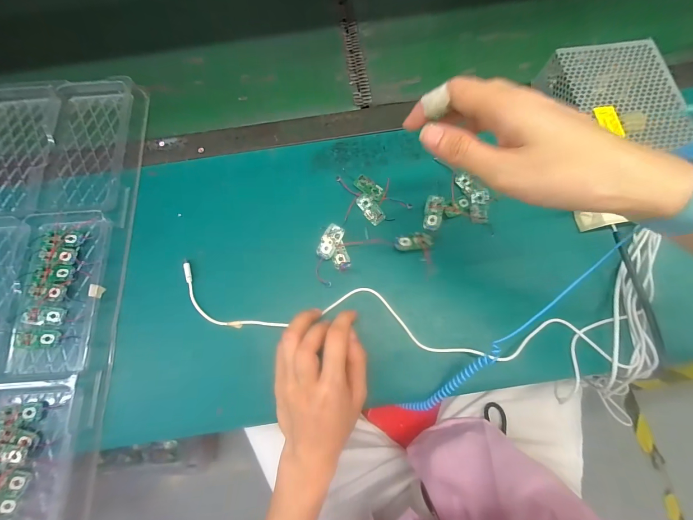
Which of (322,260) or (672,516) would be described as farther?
(672,516)

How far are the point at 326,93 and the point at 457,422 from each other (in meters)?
0.497

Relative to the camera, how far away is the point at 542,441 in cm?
44.7

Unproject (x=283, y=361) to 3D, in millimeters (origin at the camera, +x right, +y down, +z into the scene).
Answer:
(-55, 88, 273)

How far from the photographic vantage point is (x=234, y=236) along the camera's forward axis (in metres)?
0.355

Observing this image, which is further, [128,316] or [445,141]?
[128,316]

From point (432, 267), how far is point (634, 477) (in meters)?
1.101

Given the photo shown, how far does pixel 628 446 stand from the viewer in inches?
37.21

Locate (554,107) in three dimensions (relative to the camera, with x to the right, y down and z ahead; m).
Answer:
(0.114, -0.084, 0.174)

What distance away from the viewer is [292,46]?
431 mm

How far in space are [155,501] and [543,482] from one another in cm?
112.7

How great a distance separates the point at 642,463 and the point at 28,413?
4.499 ft

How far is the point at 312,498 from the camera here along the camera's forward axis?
10.59 inches

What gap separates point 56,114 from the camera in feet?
1.255

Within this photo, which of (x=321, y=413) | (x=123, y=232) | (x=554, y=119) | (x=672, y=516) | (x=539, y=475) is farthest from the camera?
(x=672, y=516)

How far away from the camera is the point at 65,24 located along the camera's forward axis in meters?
0.621

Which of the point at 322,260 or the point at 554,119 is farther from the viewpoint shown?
the point at 322,260

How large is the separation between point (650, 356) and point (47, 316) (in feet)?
1.951

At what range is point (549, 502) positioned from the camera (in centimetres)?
36.2

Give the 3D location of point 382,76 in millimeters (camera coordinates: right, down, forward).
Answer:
(46, -244, 412)

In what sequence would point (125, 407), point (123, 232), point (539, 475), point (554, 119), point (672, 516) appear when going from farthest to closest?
point (672, 516) > point (539, 475) > point (123, 232) > point (125, 407) > point (554, 119)

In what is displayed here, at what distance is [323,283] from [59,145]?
36.9 centimetres

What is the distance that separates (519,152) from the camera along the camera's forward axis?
0.584ft
